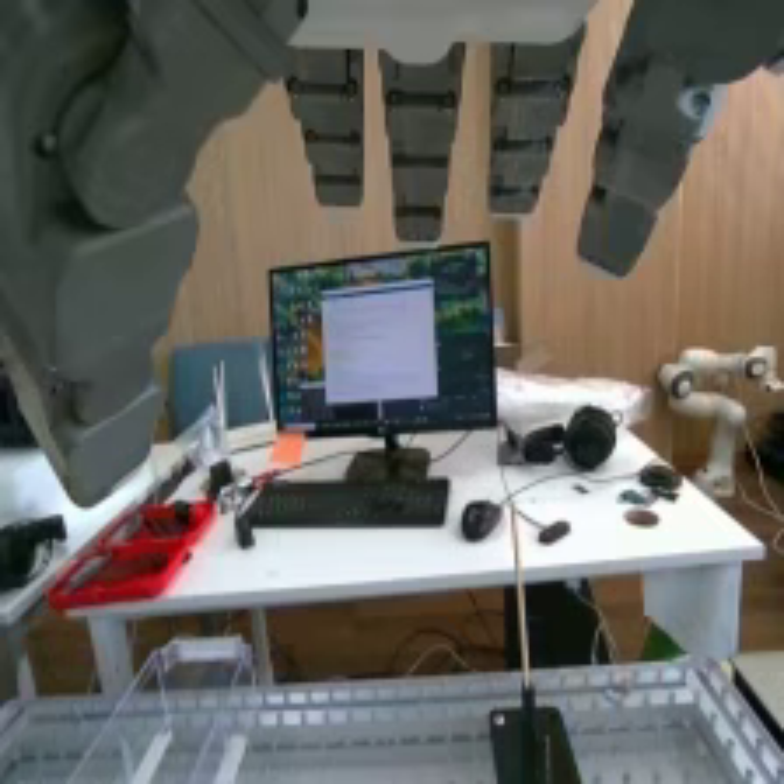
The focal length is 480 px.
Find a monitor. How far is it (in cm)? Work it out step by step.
Pixel: (393, 344)
Edges: (275, 347), (492, 338)
Size in pixels = √((492 − 275)² + (347 − 338)²) = 217 px
Actual size ≈ 52.8 cm
Distance from the camera = focal length × actual size ÷ size in pixels = 480 × 52.8 ÷ 217 = 116.8 cm
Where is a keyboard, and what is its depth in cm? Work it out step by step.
Pixel: (281, 505)
Edges: (253, 504), (446, 504)
Size in pixels = 446 − 253 = 193 px
Actual size ≈ 43.2 cm
Distance from the camera = focal length × actual size ÷ size in pixels = 480 × 43.2 ÷ 193 = 107.4 cm
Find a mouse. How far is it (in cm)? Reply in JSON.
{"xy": [481, 519], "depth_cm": 88.6}
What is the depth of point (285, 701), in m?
0.511
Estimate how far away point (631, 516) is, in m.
0.896
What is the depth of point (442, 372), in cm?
112.2
